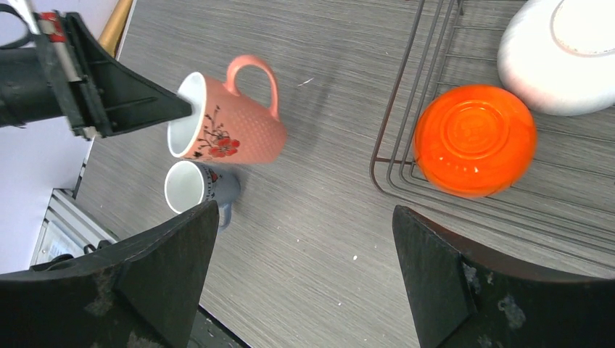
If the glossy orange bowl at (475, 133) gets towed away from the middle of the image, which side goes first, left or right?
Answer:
right
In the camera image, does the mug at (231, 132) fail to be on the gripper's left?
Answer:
no
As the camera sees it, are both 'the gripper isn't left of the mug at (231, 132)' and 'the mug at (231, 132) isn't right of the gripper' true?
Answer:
yes
